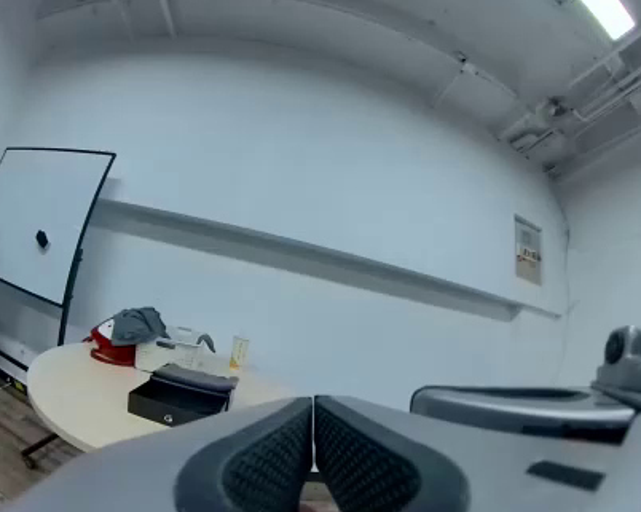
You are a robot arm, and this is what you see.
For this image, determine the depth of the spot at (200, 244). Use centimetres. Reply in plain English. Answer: Measured from the camera, the spot at (200, 244) is 135.0cm away.
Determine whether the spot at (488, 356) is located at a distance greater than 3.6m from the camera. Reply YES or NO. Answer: NO
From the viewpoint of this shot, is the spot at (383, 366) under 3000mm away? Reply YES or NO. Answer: YES
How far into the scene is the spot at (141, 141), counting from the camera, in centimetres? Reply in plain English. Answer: From where the picture was taken, the spot at (141, 141) is about 127.2cm away.
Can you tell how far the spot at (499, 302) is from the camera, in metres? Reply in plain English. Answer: Seen from the camera, the spot at (499, 302) lies at a depth of 1.615m.
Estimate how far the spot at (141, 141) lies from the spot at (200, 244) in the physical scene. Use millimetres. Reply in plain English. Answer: The straight-line distance between the spot at (200, 244) and the spot at (141, 141) is 822mm.
